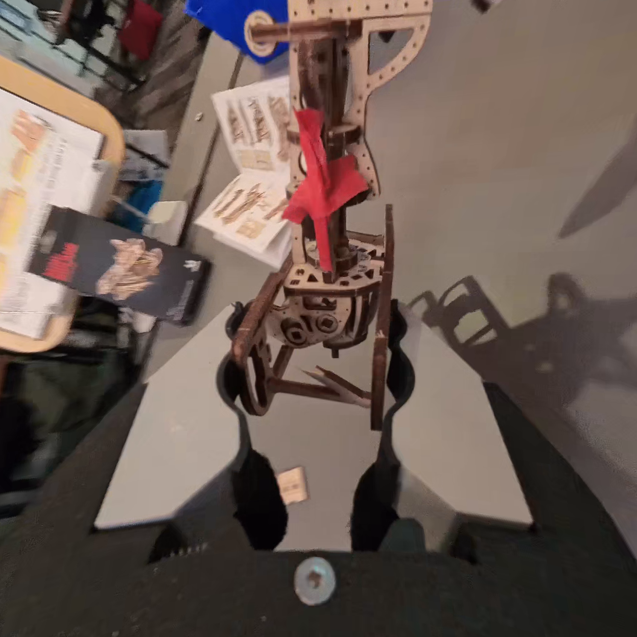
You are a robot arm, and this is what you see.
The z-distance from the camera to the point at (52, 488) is 6.4 cm.
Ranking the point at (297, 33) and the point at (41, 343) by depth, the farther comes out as the point at (41, 343).
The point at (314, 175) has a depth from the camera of 10.8 cm.
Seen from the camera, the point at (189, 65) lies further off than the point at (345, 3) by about 276.6 cm.
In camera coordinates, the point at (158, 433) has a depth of 7.6 cm.
